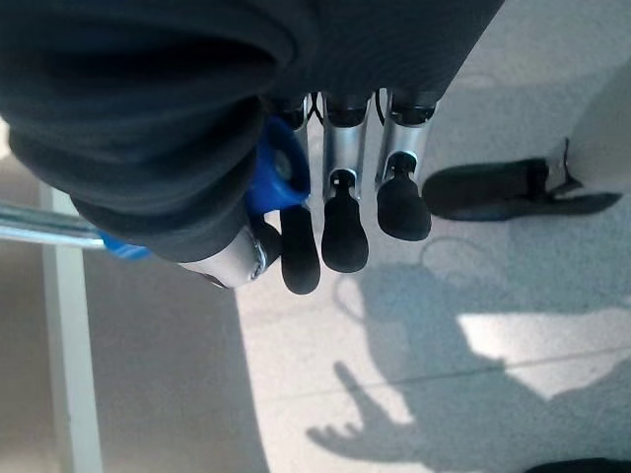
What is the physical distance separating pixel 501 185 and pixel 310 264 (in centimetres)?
40.3

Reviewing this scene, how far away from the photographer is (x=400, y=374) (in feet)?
1.384

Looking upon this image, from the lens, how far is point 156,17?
3.7cm

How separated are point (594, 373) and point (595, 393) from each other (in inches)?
0.91

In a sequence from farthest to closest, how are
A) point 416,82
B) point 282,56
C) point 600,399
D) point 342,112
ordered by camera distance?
1. point 600,399
2. point 342,112
3. point 416,82
4. point 282,56

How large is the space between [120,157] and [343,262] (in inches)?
3.13

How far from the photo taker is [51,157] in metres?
0.052

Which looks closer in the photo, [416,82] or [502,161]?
[416,82]

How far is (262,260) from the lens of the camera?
113mm

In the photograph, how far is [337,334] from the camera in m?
0.445

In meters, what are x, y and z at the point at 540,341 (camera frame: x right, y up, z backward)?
(0.296, -0.111, -0.384)

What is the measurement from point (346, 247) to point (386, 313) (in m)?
0.346

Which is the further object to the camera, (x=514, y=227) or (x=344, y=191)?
(x=514, y=227)

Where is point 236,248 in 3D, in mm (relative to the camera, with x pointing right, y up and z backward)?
(-19, 1, -91)

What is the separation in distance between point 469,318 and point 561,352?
0.347 ft

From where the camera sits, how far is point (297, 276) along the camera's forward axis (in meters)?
0.117

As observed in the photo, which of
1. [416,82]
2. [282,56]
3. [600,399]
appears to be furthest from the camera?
[600,399]

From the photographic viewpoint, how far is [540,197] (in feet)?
1.305

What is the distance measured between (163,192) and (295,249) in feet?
0.215

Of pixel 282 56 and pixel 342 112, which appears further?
pixel 342 112

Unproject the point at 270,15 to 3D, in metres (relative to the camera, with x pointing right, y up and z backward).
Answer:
(-0.004, 0.035, -0.046)

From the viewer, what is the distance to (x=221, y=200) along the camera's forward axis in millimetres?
68

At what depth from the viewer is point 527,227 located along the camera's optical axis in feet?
1.327
